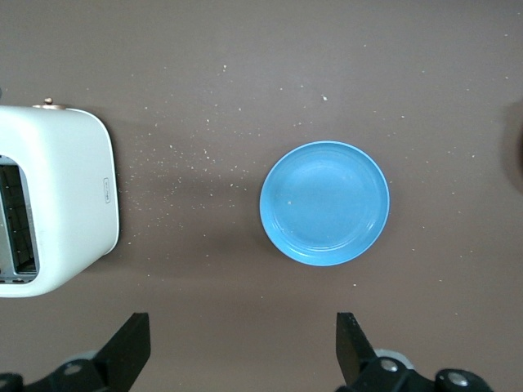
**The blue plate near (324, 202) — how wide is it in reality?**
About 19.7cm

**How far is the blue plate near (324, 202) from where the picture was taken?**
About 50.3cm

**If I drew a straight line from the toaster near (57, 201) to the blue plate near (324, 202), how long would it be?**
About 36.1cm

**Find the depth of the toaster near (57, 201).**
About 35.6cm

